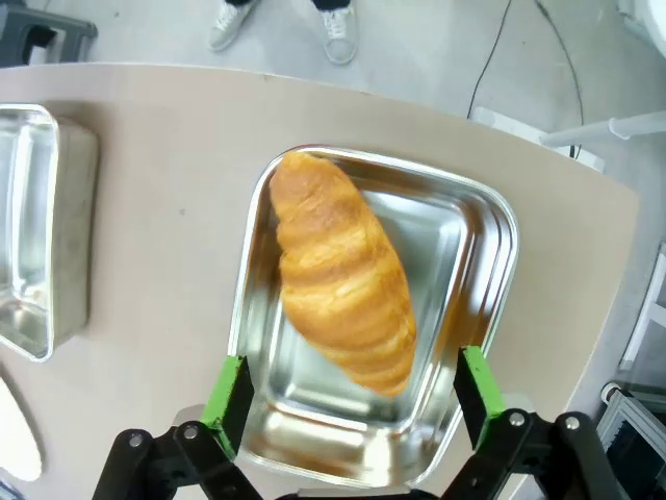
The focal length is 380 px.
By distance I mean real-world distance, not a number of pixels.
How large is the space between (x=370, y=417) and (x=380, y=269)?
13.9cm

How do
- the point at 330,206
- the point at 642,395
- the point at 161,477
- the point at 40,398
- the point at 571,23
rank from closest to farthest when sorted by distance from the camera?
1. the point at 161,477
2. the point at 330,206
3. the point at 40,398
4. the point at 571,23
5. the point at 642,395

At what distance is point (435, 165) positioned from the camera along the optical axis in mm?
205

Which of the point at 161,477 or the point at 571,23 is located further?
the point at 571,23

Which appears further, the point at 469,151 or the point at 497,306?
the point at 469,151

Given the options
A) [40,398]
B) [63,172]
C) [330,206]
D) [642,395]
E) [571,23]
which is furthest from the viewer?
[642,395]

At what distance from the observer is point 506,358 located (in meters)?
0.23

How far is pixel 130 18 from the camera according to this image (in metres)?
1.02

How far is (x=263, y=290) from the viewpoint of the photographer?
20.2 cm

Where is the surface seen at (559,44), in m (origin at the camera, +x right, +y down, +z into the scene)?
(0.705, -0.667, 0.889)

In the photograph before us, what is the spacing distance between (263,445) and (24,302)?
25.4cm

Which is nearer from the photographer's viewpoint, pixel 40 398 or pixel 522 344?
pixel 522 344

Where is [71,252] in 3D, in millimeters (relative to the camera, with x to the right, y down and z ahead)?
(-180, -4, 215)

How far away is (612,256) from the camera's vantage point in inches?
8.08

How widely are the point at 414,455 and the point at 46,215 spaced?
1.089 feet

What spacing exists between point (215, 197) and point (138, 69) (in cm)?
11.2

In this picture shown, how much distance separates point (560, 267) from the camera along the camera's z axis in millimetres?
211

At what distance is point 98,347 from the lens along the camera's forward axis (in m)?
0.26

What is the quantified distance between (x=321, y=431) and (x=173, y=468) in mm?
169

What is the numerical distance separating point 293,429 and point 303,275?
0.13 m

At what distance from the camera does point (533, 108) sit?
36.83 inches

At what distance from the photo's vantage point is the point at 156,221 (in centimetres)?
23.3

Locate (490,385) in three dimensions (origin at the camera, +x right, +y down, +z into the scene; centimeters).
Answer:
(5.0, 4.1, 10.8)
